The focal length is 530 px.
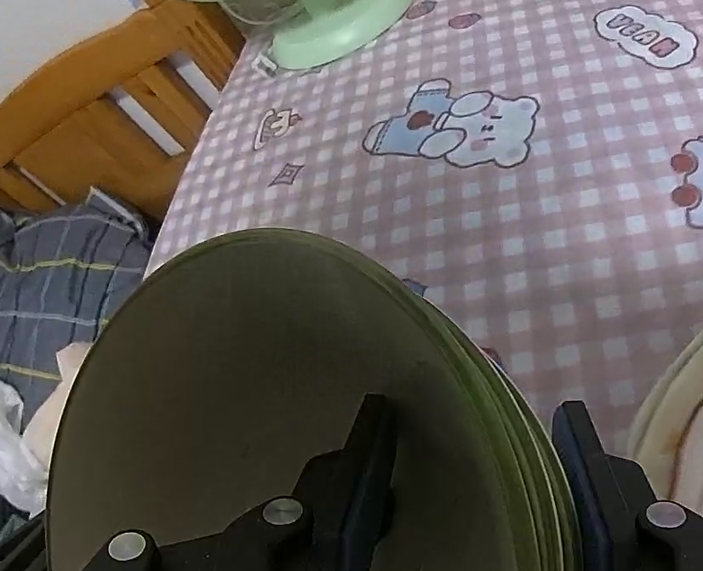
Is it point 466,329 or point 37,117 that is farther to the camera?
point 37,117

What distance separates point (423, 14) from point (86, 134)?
2.351 feet

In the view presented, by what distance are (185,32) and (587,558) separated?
29.54 inches

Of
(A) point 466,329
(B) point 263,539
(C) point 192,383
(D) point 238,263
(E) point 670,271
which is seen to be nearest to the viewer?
(B) point 263,539

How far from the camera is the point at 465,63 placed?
396 millimetres

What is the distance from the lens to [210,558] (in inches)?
3.05

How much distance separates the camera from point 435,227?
0.327 metres

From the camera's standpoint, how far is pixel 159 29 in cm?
64.8

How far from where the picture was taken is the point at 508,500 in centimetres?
6.2

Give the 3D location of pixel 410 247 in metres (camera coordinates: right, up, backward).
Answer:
(0.037, 0.024, -0.329)

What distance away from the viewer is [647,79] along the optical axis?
0.992 ft

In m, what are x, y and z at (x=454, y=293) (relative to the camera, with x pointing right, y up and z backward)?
(0.059, -0.004, -0.298)

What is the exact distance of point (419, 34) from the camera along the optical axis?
17.50 inches

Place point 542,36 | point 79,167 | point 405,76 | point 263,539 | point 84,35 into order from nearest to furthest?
point 263,539 < point 542,36 < point 405,76 < point 84,35 < point 79,167

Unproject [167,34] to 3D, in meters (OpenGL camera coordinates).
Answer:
(-0.279, 0.346, -0.656)

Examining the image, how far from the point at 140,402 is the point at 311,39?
0.460 metres

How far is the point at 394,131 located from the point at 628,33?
0.201 m

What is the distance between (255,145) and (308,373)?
388 mm

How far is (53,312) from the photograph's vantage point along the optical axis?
2.949ft

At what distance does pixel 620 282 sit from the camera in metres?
0.250

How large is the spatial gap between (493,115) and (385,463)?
311 millimetres

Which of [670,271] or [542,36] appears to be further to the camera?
[542,36]

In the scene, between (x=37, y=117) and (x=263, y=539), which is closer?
(x=263, y=539)
